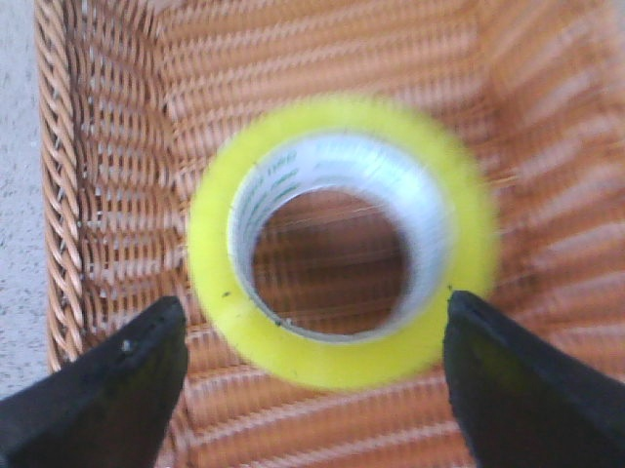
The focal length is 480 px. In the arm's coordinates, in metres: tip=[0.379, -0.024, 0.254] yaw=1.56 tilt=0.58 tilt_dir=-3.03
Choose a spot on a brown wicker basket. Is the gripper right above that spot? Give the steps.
Brown wicker basket: pixel (107, 176)
Spot straight below the gripper: (319, 341)
Offset right in the image ~ -0.100 m
Offset up in the image ~ 0.069 m
Image right, in the arm's axes = (cos(yaw), sin(yaw)) = (cos(1.56), sin(1.56)) = (0.011, 1.000)
Image up, in the arm's axes = (-sin(yaw), cos(yaw)) = (-1.000, 0.011)
Move = offset right * image right + offset up * image up = -0.100 * (0.011, 1.000) + 0.069 * (-1.000, 0.011) = (-0.070, -0.099) m
New position = tip + move = (0.379, -0.024) + (-0.070, -0.099) = (0.309, -0.123) m
Distance to move = sqrt((-0.070)**2 + (-0.099)**2) = 0.121 m
Lined up (within 0.02 m)? 0.121 >= 0.02, so no
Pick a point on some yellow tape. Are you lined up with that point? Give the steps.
Yellow tape: pixel (337, 240)
Spot straight below the gripper: (319, 341)
Offset right in the image ~ 0.006 m
Offset up in the image ~ 0.048 m
Image right, in the arm's axes = (cos(yaw), sin(yaw)) = (cos(1.56), sin(1.56)) = (0.011, 1.000)
Image up, in the arm's axes = (-sin(yaw), cos(yaw)) = (-1.000, 0.011)
Move = offset right * image right + offset up * image up = 0.006 * (0.011, 1.000) + 0.048 * (-1.000, 0.011) = (-0.048, 0.007) m
New position = tip + move = (0.379, -0.024) + (-0.048, 0.007) = (0.331, -0.017) m
Distance to move = sqrt((-0.048)**2 + 0.007**2) = 0.049 m
Lined up (within 0.02 m)? 0.049 >= 0.02, so no
